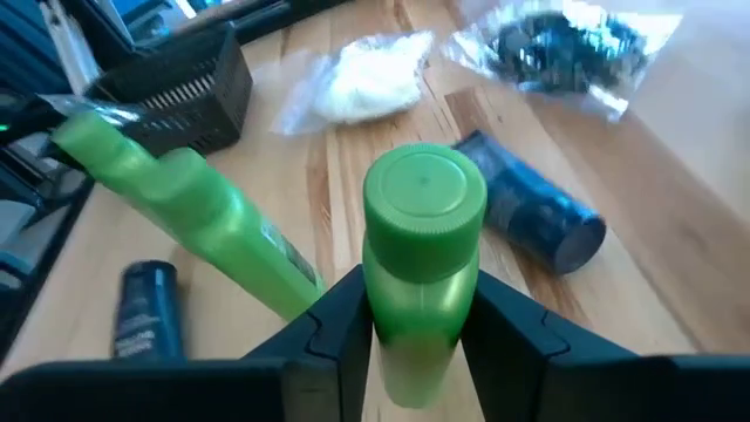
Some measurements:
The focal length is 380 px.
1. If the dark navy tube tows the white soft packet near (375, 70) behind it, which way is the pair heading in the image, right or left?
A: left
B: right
B: right
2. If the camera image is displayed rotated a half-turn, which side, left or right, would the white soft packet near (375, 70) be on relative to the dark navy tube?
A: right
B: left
A: right
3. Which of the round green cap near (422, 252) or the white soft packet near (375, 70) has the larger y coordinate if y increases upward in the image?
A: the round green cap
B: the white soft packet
B: the white soft packet
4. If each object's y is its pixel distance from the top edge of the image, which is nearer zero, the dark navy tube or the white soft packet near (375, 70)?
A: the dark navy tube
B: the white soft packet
B: the white soft packet
